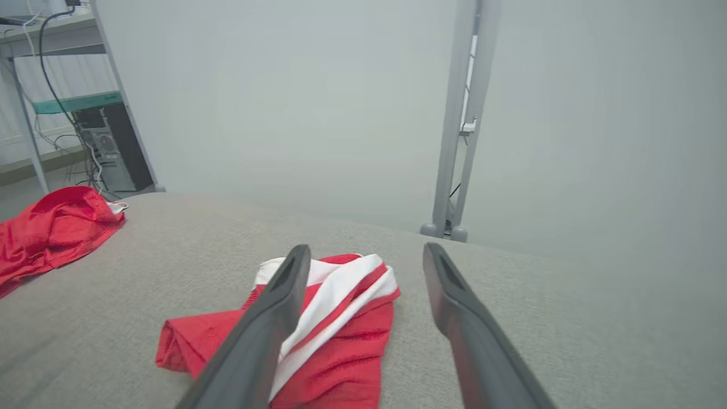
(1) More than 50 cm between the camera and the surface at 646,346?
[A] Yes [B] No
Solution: B
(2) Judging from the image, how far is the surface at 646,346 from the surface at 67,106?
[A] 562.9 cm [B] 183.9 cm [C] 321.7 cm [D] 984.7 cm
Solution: B
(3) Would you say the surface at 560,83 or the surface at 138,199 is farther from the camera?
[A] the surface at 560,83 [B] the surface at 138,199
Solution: B
